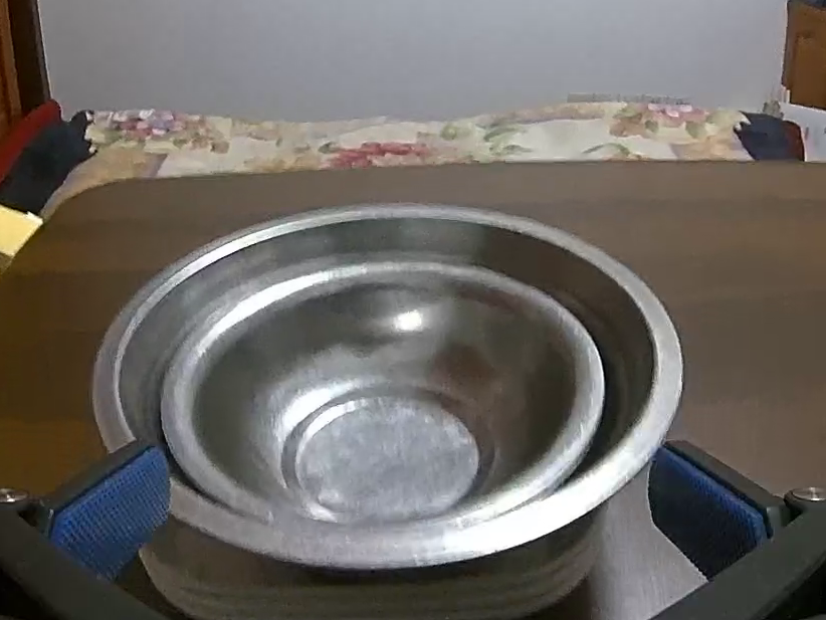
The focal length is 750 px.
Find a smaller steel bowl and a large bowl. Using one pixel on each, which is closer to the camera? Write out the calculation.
Smaller steel bowl: at (367, 392), depth ≈ 26.8 cm
Large bowl: at (635, 338), depth ≈ 22.9 cm
Depths: 22.9 < 26.8
Closer: large bowl
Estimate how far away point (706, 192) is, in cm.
51.8
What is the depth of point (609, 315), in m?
0.25
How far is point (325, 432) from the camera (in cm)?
25.4
